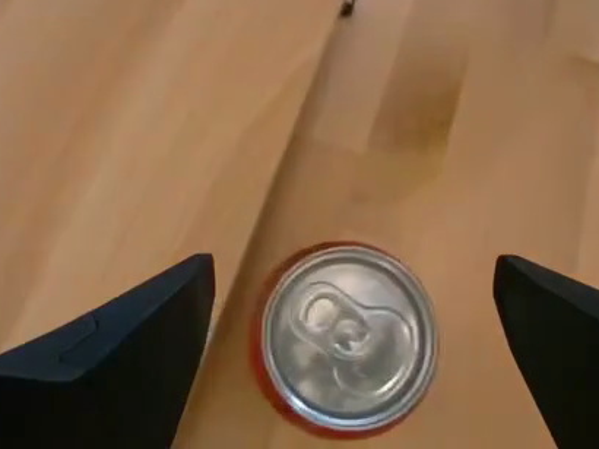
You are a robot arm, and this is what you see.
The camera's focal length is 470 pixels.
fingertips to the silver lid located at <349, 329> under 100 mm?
No
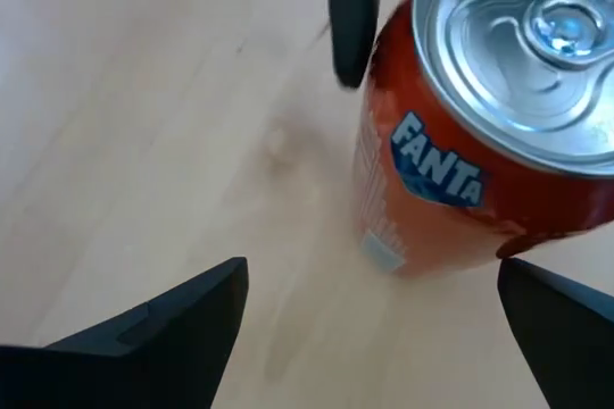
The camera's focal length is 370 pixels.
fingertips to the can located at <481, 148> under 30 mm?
No
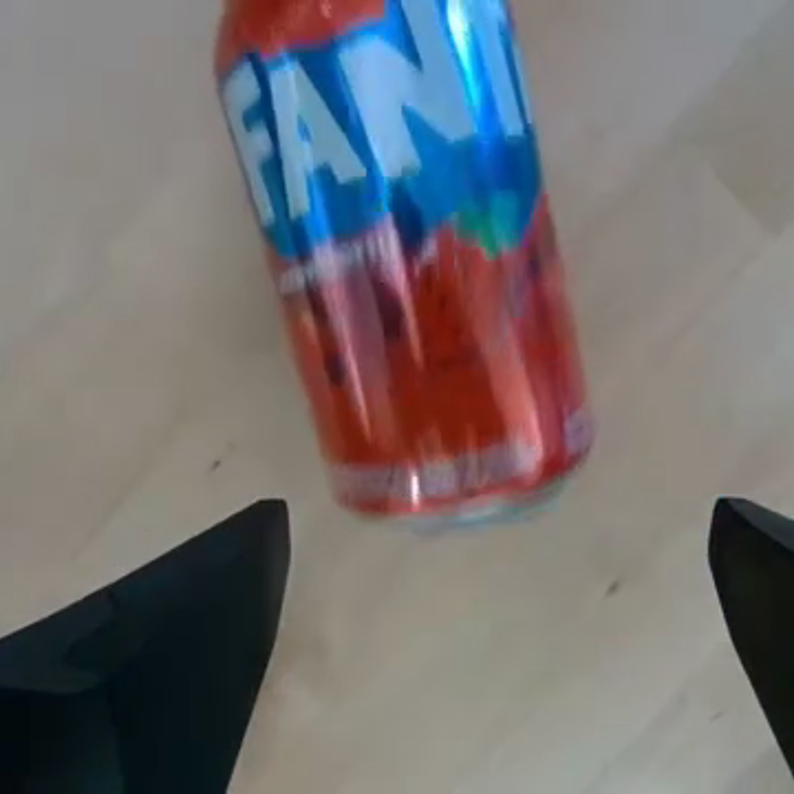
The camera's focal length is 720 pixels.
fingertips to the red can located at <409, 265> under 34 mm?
No
